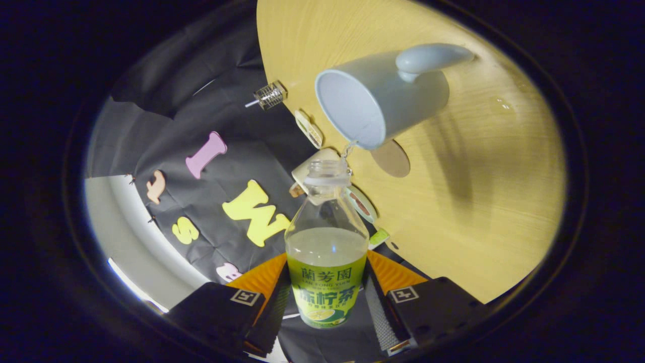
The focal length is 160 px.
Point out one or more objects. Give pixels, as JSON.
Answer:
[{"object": "pale blue cup", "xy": [382, 98]}, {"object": "clear plastic bottle", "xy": [326, 241]}, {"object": "round brown coaster", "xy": [392, 160]}, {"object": "wooden table", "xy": [478, 201]}]

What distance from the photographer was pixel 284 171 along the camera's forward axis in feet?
2.533

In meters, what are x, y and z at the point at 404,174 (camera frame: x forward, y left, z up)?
(0.283, -0.147, 0.024)

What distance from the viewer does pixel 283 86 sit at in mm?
459

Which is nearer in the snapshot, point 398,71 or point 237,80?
point 398,71

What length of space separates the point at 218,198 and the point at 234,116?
1.716 ft

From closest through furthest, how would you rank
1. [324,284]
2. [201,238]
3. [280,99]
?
1. [324,284]
2. [280,99]
3. [201,238]

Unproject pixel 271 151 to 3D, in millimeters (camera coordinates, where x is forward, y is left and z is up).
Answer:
(743, 269, 187)

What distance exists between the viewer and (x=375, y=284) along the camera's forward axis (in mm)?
83

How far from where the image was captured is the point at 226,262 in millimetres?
849

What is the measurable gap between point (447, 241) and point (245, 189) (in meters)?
0.869

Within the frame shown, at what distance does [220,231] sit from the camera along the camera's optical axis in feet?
2.651

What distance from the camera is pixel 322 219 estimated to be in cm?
10.8

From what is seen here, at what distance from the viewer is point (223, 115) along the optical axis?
0.665 m

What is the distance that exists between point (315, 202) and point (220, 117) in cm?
90.6

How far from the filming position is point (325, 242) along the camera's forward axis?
0.333 feet

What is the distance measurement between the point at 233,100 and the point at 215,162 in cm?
40.0

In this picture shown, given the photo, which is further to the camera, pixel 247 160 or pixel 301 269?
pixel 247 160
